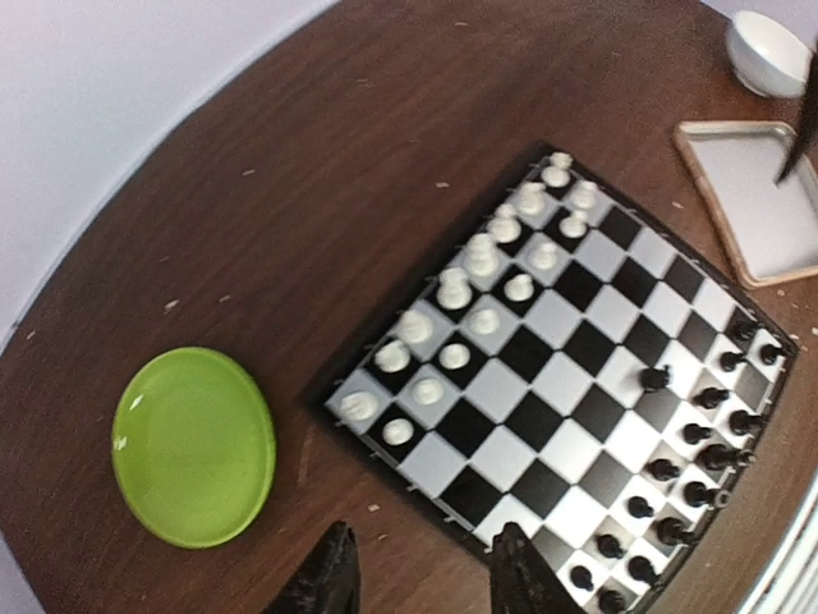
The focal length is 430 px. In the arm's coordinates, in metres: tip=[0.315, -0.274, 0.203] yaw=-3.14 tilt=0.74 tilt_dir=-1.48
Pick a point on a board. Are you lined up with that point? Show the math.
Board: at (541, 435)
Where the gripper would land, going straight down: (445, 487)
Error right in the picture ≈ 0.062 m
Error up in the picture ≈ 0.033 m
Picture right, in the arm's axes = (cos(yaw), sin(yaw)) = (cos(-3.14), sin(-3.14)) = (-1.000, -0.002)
Picture up, in the arm's axes = (-sin(yaw), cos(yaw)) = (0.002, -1.000)
Move = error right * picture right + error up * picture up = 0.062 * (-1.000, -0.002) + 0.033 * (0.002, -1.000) = (-0.062, -0.033) m
Target = tip + move = (0.315, -0.274) + (-0.062, -0.033) = (0.253, -0.307) m
Length of the move = sqrt((-0.062)^2 + (-0.033)^2) = 0.070 m
Lined up (within 0.02 m)? 0.070 >= 0.02, so no
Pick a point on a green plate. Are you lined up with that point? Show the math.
Green plate: at (194, 440)
Where the gripper would land, going straight down: (445, 487)
Error right in the picture ≈ -0.192 m
Error up in the picture ≈ 0.021 m
Picture right, in the arm's axes = (cos(yaw), sin(yaw)) = (cos(-3.14), sin(-3.14)) = (-1.000, -0.002)
Picture up, in the arm's axes = (-sin(yaw), cos(yaw)) = (0.002, -1.000)
Move = error right * picture right + error up * picture up = -0.192 * (-1.000, -0.002) + 0.021 * (0.002, -1.000) = (0.192, -0.021) m
Target = tip + move = (0.315, -0.274) + (0.192, -0.021) = (0.507, -0.295) m
Length of the move = sqrt(0.192^2 + (-0.021)^2) = 0.193 m
Lined up (within 0.02 m)? 0.193 >= 0.02, so no
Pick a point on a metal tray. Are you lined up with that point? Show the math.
Metal tray: at (764, 223)
Where the gripper would land, going straight down: (445, 487)
Error right in the picture ≈ 0.303 m
Error up in the picture ≈ 0.205 m
Picture right, in the arm's axes = (cos(yaw), sin(yaw)) = (cos(-3.14), sin(-3.14)) = (-1.000, -0.002)
Picture up, in the arm's axes = (-sin(yaw), cos(yaw)) = (0.002, -1.000)
Move = error right * picture right + error up * picture up = 0.303 * (-1.000, -0.002) + 0.205 * (0.002, -1.000) = (-0.303, -0.206) m
Target = tip + move = (0.315, -0.274) + (-0.303, -0.206) = (0.012, -0.480) m
Length of the move = sqrt((-0.303)^2 + (-0.206)^2) = 0.366 m
Lined up (within 0.02 m)? 0.366 >= 0.02, so no
